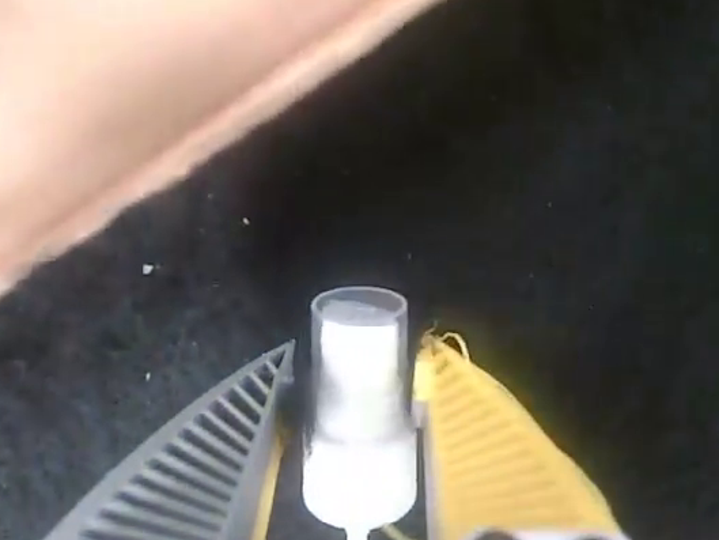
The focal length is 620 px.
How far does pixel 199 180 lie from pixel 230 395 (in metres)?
0.04

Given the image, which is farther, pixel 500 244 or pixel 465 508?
pixel 500 244

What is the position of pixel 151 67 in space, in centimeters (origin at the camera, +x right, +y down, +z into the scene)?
(-3.8, -3.7, 11.5)

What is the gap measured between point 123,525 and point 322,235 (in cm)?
6.4

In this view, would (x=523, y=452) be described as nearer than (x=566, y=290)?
Yes

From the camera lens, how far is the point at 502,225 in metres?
0.12

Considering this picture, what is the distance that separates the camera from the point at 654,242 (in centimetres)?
12.6

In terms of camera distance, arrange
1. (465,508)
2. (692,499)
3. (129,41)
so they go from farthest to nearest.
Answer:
(692,499) > (129,41) > (465,508)

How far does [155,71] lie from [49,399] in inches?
2.96

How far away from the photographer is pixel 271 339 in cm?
13.3

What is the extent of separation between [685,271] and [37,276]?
13.4 cm

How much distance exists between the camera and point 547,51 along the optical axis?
115mm

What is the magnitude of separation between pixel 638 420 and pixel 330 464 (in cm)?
7.2

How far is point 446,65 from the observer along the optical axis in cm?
11.6

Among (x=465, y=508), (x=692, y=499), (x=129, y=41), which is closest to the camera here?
(x=465, y=508)

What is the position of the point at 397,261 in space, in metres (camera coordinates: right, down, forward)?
(0.008, -0.002, 0.127)

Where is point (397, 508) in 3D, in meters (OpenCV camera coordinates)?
(0.007, 0.045, 0.117)

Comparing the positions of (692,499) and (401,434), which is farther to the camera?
(692,499)

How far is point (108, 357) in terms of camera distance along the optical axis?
134 millimetres

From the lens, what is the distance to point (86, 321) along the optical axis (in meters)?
0.13

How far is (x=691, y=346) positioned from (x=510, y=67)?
0.07 meters

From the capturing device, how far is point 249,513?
9.6 cm

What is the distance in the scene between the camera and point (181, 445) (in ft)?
0.33
